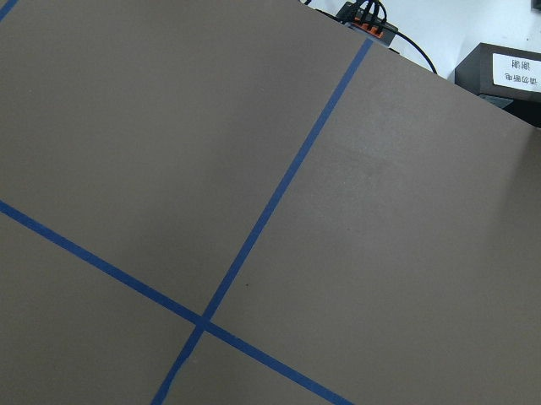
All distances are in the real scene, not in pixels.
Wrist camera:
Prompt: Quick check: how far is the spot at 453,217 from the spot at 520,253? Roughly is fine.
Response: Close to 9 centimetres.

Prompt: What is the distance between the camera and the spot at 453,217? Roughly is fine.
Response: It's about 45 centimetres away.

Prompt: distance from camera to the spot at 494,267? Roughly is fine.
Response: Roughly 44 centimetres.

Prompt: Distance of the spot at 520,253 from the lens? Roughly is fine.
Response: It's roughly 45 centimetres from the lens.

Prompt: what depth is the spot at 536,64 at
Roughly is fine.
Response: 55 centimetres, roughly.

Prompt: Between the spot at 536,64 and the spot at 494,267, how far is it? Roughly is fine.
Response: It's about 31 centimetres.

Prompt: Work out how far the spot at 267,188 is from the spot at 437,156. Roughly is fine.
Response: It's about 21 centimetres.

